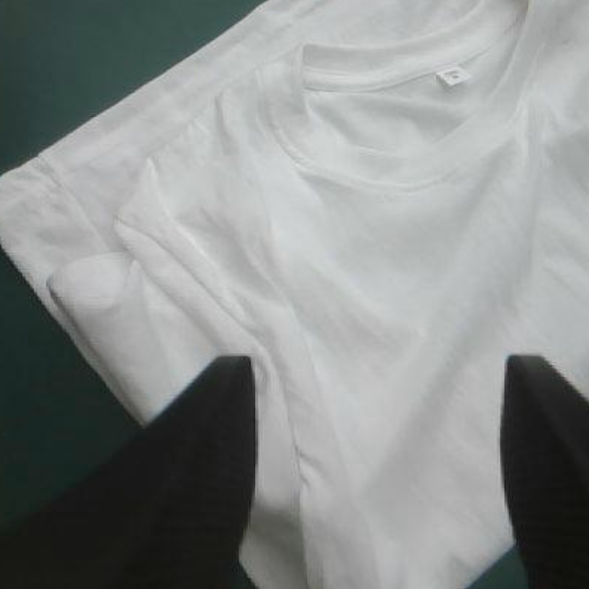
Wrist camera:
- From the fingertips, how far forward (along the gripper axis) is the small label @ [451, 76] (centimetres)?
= 32.2
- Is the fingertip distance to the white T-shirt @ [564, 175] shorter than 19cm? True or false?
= false
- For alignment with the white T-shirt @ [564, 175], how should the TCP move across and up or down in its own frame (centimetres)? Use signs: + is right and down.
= [10.6, 5.5]
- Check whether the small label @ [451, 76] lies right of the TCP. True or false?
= true
